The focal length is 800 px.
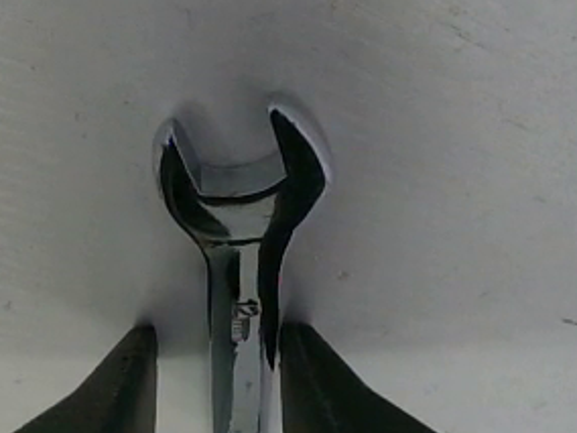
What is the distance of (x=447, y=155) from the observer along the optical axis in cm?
11.4

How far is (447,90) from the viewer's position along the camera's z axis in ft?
0.344

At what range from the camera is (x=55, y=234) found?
12.1 centimetres

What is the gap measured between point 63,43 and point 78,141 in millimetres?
16

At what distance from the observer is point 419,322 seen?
145 millimetres

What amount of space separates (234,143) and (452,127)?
29 millimetres

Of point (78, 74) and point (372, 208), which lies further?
point (372, 208)

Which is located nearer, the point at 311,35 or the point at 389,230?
the point at 311,35

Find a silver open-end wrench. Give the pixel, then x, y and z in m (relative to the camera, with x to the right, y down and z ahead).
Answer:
(236, 336), at (-0.009, 0.021, 0.142)

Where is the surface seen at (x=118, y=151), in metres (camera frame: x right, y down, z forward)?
(-0.023, -0.009, 0.109)

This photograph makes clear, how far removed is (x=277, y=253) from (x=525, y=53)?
4.8 centimetres

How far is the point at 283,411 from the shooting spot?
148 millimetres

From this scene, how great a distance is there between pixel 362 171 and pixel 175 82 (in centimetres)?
3.1

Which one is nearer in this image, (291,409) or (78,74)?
(78,74)

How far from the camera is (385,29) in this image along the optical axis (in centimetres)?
9.7

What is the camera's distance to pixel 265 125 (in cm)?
10.7

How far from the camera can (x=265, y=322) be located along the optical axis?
140 mm

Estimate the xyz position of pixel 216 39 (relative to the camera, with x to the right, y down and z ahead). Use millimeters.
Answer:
(-9, -21, 96)
